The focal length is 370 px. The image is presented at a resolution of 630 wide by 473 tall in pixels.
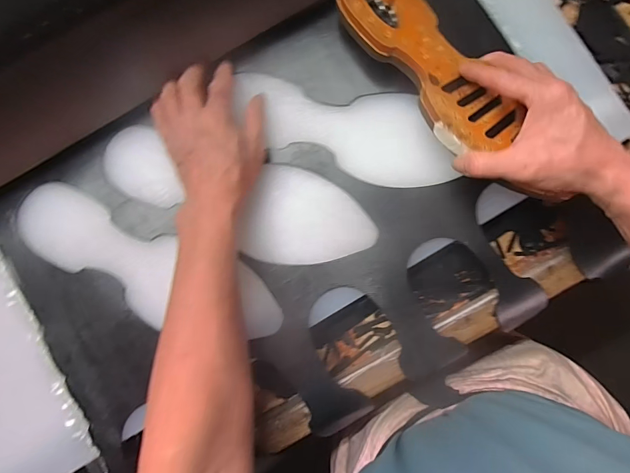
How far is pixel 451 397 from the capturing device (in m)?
0.401

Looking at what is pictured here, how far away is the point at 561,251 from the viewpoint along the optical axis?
388 millimetres

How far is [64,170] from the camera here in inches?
16.81

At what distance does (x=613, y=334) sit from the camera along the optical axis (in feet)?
1.445

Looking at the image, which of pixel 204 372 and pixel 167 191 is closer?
pixel 204 372

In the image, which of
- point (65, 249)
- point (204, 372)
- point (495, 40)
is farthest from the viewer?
point (65, 249)

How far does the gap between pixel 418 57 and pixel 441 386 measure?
13.86 inches

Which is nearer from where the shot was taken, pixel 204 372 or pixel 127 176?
pixel 204 372

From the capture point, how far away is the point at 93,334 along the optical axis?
40.6 cm

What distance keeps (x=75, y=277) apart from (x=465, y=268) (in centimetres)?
41.5

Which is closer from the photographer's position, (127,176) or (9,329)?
(127,176)

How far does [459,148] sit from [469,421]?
249 millimetres

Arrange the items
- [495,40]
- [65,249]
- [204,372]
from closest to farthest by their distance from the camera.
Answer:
[204,372]
[495,40]
[65,249]

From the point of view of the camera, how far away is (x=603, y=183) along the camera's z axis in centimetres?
27.2

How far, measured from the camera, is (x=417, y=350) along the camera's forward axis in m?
0.383

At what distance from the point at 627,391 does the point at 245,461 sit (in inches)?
17.40

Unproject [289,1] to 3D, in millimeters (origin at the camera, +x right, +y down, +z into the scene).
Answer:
(-33, -311, 484)

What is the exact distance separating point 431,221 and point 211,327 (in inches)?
9.20

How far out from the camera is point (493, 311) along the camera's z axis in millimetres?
377

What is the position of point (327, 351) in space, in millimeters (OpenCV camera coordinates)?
(15, 126, 419)

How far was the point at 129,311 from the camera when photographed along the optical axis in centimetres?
40.4

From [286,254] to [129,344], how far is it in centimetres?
18.4

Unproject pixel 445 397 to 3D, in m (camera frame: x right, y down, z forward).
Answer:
(0.143, 0.174, 0.405)
